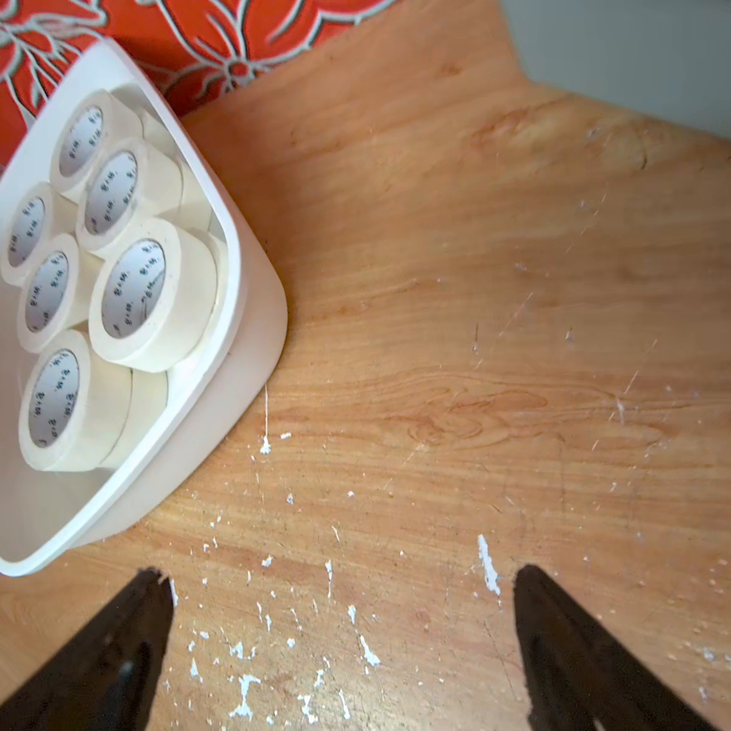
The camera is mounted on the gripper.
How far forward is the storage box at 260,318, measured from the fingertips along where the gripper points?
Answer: approximately 202 millimetres
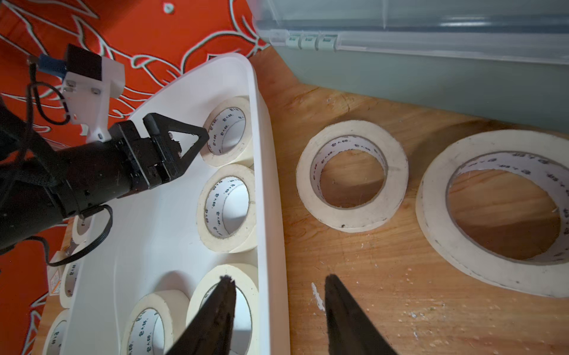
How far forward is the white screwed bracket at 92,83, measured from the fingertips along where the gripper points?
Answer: approximately 180 millimetres
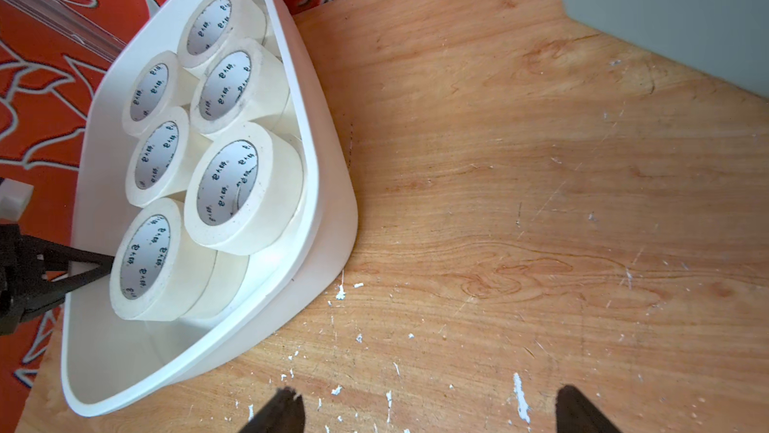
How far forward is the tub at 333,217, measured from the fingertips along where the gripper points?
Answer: approximately 158 millimetres
